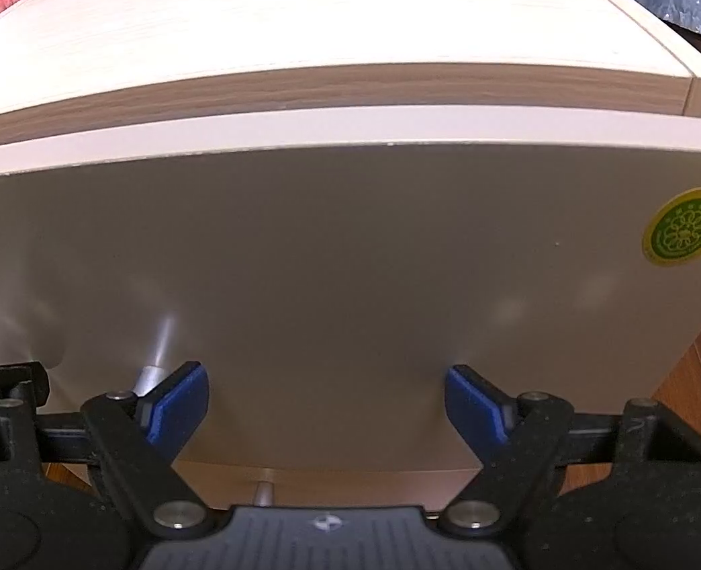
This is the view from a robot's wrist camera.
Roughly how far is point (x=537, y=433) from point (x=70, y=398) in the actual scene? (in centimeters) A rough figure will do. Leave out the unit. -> 16
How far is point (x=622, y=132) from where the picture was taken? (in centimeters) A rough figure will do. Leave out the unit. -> 9
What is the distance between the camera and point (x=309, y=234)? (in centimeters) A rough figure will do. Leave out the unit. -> 11
